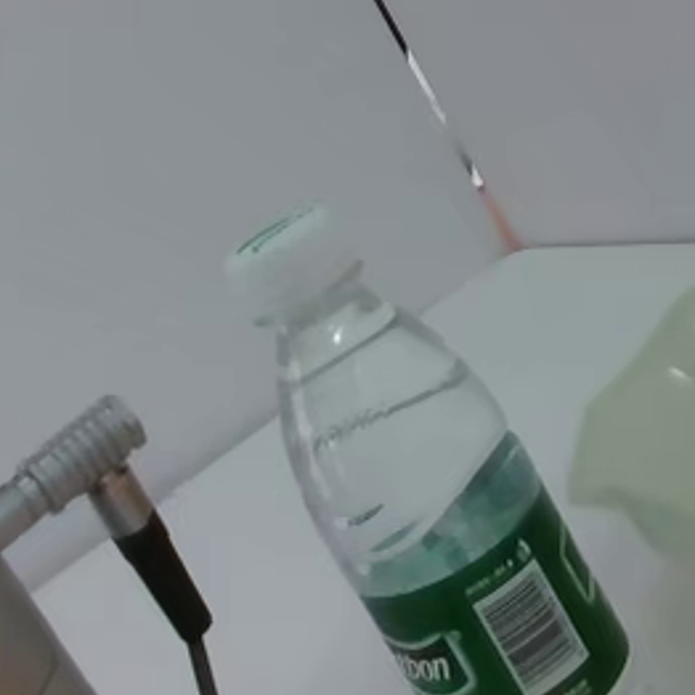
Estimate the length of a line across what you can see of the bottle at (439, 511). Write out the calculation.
Real size ≈ 5.8 cm
Edges: (342, 569), (529, 459)
Size in pixels = √((529 - 342)² + (569 - 459)²) = 217 px
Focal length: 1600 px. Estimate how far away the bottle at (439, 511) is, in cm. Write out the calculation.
Depth = focal length · real size / size in pixels = 1600 · 5.8 / 217 = 42.8 cm
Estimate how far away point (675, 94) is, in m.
0.769
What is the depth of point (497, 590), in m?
0.418
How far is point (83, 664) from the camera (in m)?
0.718
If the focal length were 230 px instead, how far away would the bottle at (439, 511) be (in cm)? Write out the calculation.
Depth = focal length · real size / size in pixels = 230 · 5.8 / 217 = 6.1 cm
